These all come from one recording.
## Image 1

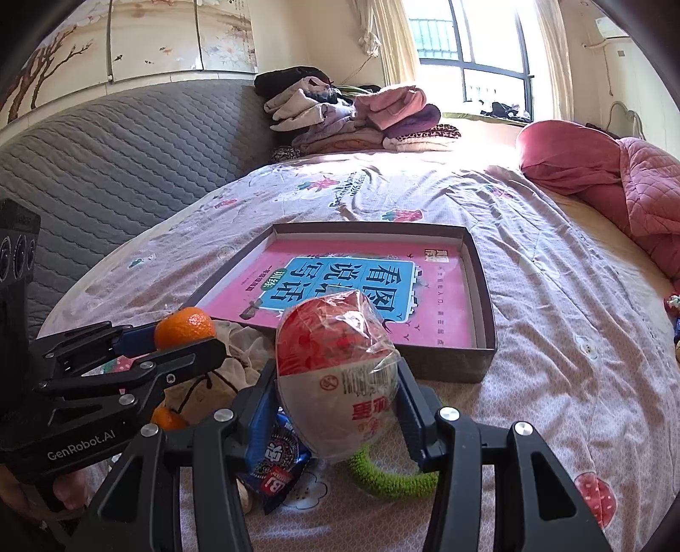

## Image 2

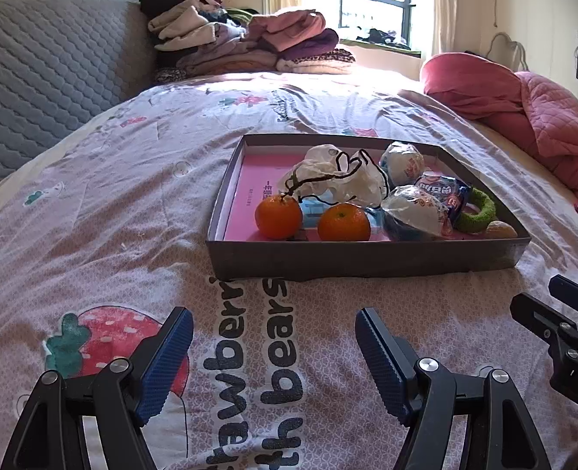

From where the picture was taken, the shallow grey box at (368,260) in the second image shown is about 183 mm away.
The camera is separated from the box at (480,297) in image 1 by 225 mm.
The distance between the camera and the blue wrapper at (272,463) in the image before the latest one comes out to 129 mm.
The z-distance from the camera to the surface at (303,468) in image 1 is 130 mm.
